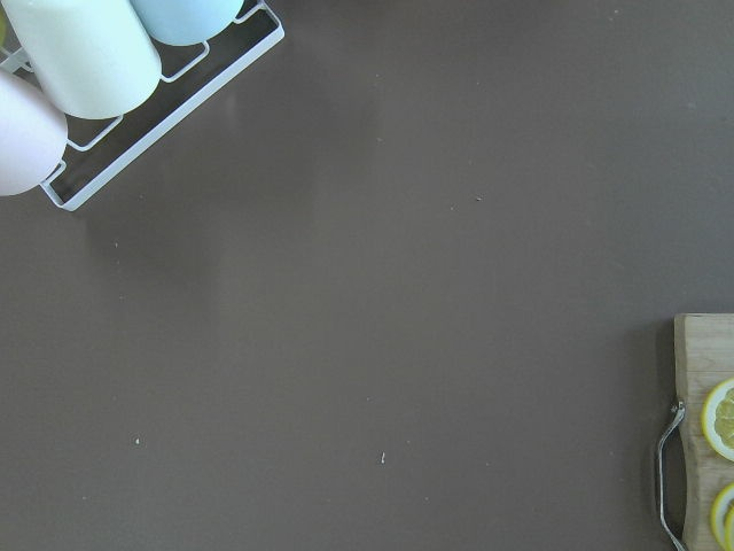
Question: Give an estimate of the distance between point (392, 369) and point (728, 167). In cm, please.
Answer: About 30 centimeters

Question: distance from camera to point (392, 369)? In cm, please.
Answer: About 40 centimeters

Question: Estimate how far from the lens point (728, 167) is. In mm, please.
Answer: About 402 millimeters

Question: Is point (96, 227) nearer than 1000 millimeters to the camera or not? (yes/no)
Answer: Yes

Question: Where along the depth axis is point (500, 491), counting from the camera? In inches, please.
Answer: About 15 inches

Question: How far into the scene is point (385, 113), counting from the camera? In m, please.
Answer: About 0.42 meters

